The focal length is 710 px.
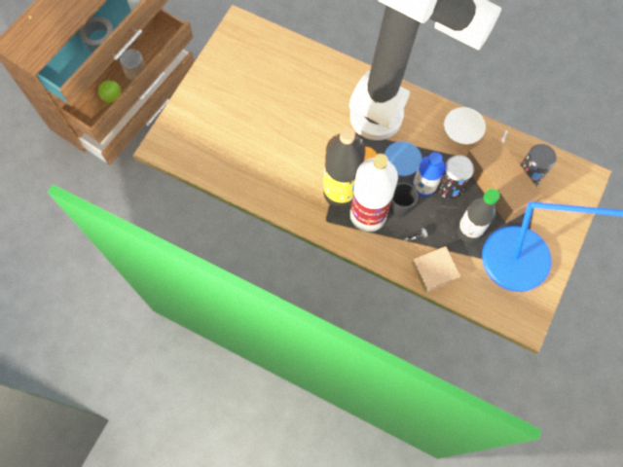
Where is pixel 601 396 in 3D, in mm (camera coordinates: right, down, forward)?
(1011, 569, 2473)

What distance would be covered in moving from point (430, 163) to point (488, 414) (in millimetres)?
578

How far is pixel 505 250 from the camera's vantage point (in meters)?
1.701

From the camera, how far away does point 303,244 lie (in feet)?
8.700

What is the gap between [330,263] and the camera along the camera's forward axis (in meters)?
2.628

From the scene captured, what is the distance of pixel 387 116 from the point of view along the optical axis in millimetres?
1709

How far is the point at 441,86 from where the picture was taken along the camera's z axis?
288.4 centimetres

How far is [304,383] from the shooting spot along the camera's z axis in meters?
2.322

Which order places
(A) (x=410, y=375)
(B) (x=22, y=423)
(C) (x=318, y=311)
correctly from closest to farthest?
(A) (x=410, y=375)
(B) (x=22, y=423)
(C) (x=318, y=311)

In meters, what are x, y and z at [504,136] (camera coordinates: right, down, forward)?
(0.495, -0.248, 1.815)

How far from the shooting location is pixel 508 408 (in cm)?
245.7

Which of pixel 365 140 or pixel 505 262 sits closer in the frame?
pixel 505 262

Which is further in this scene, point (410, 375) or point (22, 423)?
point (22, 423)

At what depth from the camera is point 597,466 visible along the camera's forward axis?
2395 millimetres

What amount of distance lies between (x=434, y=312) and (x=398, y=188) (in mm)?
987

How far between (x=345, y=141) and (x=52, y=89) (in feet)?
4.176

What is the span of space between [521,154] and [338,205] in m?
0.494
